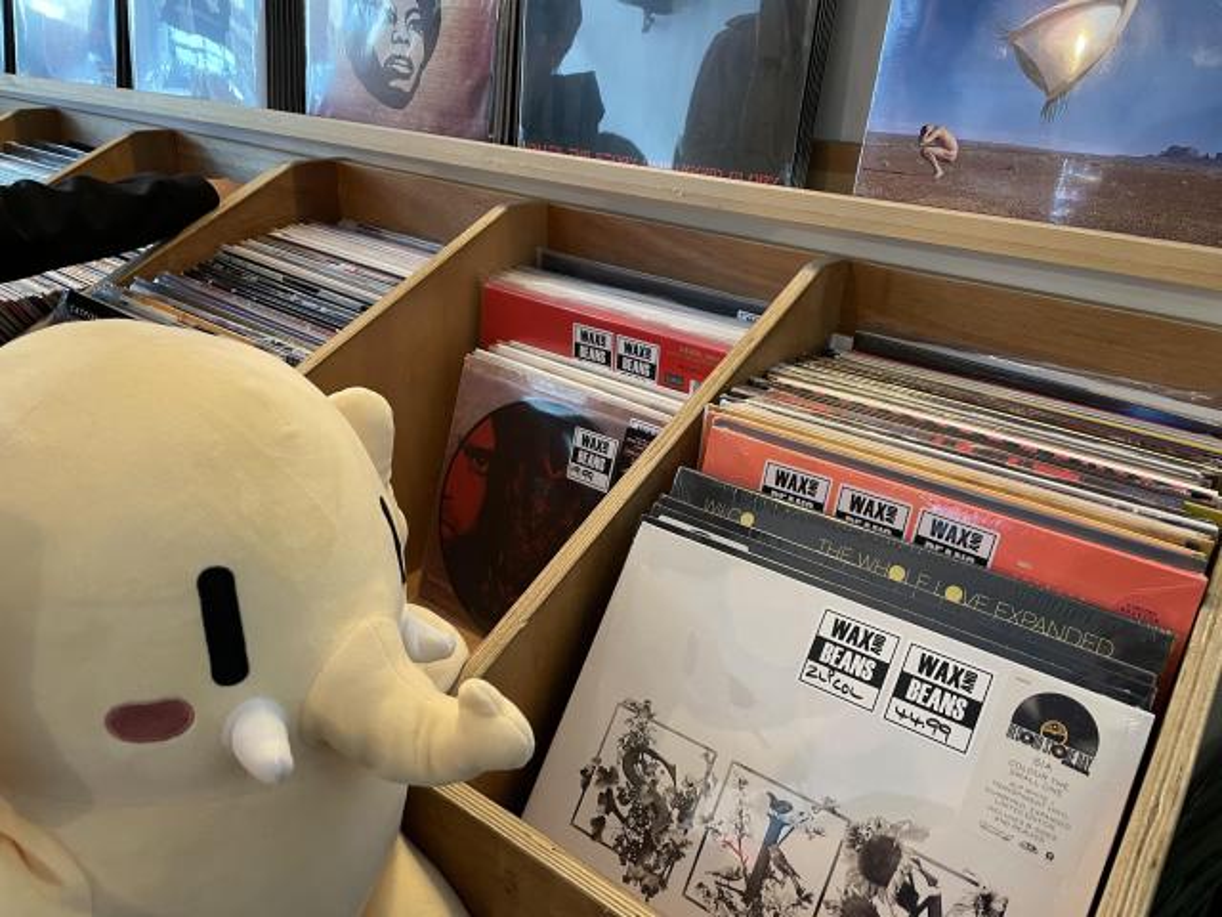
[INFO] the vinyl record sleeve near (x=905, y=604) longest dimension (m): 0.310
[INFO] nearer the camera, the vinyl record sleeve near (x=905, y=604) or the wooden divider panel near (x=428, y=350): vinyl record sleeve
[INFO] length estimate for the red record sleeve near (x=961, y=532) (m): 0.309
